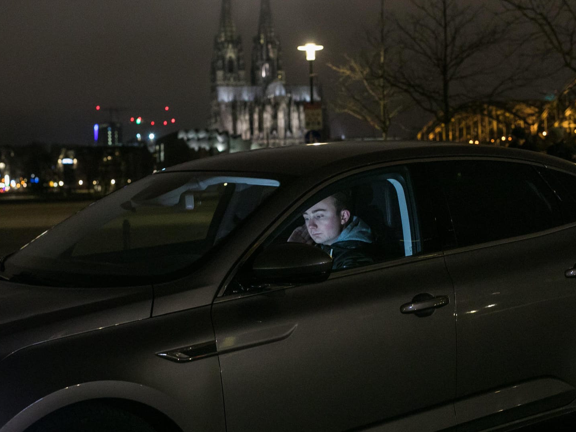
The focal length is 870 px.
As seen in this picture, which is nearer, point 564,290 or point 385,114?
point 564,290

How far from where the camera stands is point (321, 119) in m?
29.6

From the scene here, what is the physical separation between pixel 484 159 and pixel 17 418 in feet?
8.43

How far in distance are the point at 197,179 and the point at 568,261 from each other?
184 cm

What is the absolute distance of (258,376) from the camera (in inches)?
127

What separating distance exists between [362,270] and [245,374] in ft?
2.42

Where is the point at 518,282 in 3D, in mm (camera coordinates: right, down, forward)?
(1060, 307, 3982)

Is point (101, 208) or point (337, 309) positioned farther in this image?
point (101, 208)

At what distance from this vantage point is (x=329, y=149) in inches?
164

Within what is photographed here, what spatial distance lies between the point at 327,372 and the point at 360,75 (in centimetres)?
2797

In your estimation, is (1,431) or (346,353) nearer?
(1,431)

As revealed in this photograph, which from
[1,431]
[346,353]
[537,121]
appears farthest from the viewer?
[537,121]

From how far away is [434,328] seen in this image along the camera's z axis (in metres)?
3.67

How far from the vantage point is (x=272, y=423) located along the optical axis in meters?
3.25

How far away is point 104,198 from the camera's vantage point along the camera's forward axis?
15.1 feet

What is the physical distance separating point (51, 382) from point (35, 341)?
0.16 m

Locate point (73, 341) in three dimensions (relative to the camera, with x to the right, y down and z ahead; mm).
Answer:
(-716, 420, 2949)

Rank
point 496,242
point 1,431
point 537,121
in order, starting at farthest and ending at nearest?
point 537,121
point 496,242
point 1,431

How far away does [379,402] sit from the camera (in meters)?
3.52

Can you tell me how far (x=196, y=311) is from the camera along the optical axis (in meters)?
3.20

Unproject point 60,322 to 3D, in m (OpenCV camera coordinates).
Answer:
(-0.77, 0.36, 2.99)

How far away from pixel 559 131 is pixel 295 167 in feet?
28.1

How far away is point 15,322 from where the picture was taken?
3.00m
